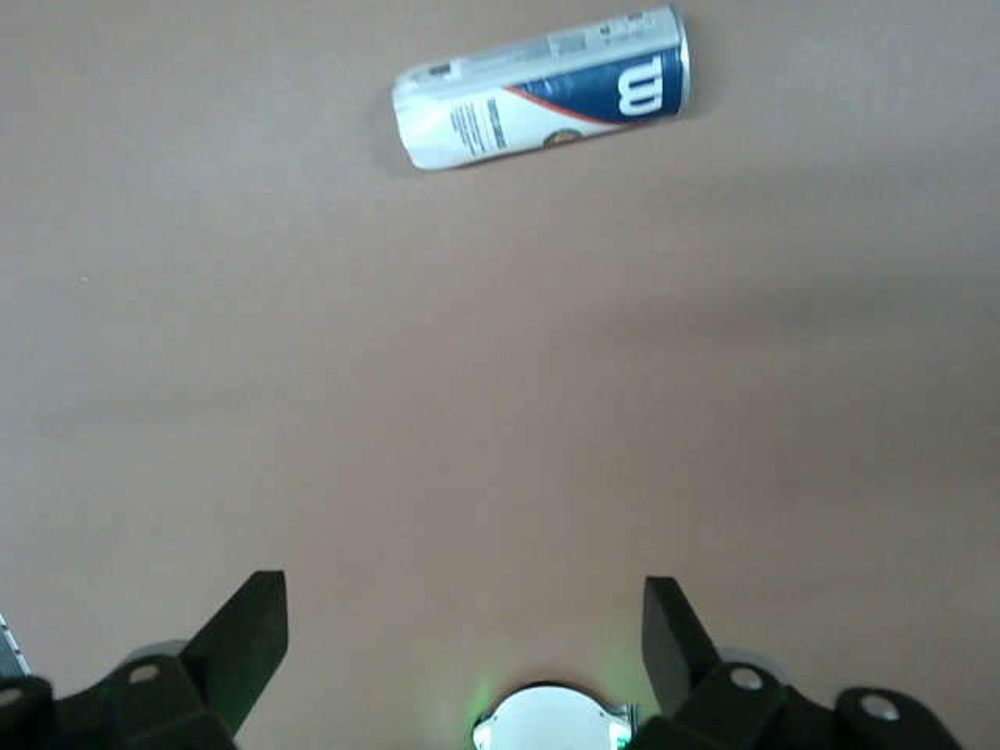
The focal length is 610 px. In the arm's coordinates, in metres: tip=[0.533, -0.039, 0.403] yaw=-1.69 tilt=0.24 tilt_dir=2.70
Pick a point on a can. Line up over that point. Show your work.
Can: pixel (613, 74)
Spot straight below the gripper: (526, 308)
Error right in the image ≈ 0.065 m
Error up in the image ≈ 0.181 m
Image right, in the arm's axes = (cos(yaw), sin(yaw)) = (cos(-1.69), sin(-1.69)) = (-0.119, -0.993)
Image up, in the arm's axes = (-sin(yaw), cos(yaw)) = (0.993, -0.119)
Move = error right × image right + error up × image up = 0.065 × (-0.119, -0.993) + 0.181 × (0.993, -0.119) = (0.172, -0.086) m
Goal = tip + move = (0.533, -0.039) + (0.172, -0.086) = (0.705, -0.125) m
Length of the move = √(0.172² + (-0.086)²) = 0.192 m
Already lined up (within 0.02 m)? 0.192 ≥ 0.02, so no
